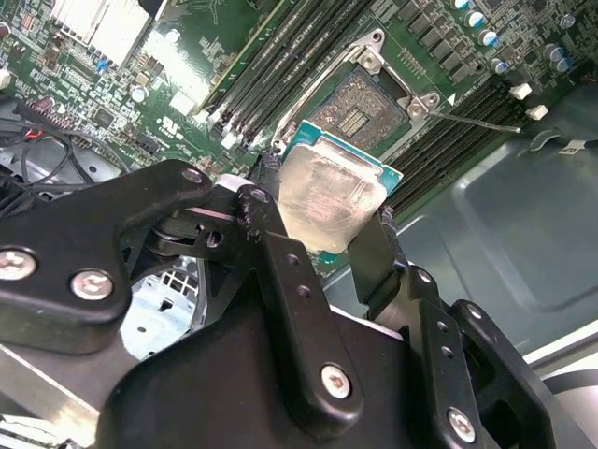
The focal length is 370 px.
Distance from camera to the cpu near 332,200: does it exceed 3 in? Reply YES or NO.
YES
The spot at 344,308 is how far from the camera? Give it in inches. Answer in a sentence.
I'd say 11.8 in.
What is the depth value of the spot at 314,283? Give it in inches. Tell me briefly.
About 3.3 in from the camera.
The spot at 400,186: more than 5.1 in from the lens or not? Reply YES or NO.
YES
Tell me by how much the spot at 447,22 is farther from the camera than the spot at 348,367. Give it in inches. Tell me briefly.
Around 6.0 in, I think.
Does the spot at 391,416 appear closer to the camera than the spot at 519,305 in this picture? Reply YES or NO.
YES
